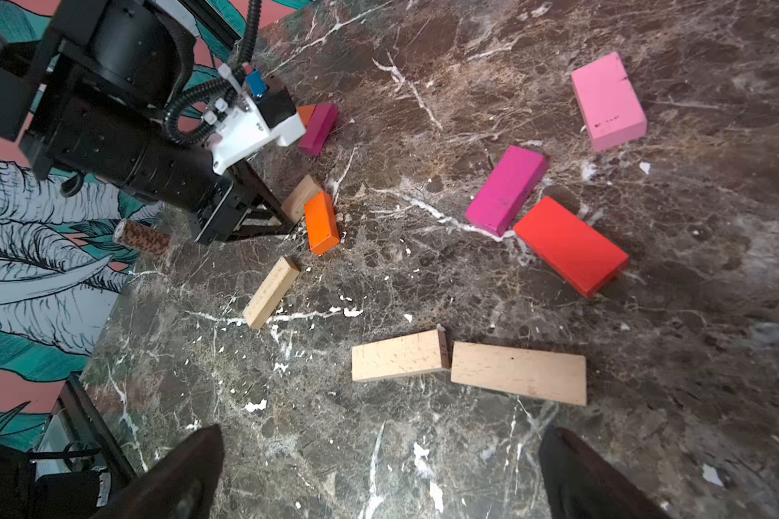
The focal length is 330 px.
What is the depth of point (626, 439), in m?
0.17
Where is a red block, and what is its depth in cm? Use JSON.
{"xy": [587, 259], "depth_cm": 19.3}
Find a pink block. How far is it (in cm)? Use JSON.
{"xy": [610, 106], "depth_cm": 21.5}
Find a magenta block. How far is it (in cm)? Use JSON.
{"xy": [326, 110], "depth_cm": 40.2}
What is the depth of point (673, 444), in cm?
15.9
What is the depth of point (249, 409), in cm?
32.4
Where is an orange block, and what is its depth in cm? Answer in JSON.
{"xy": [319, 207], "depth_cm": 34.7}
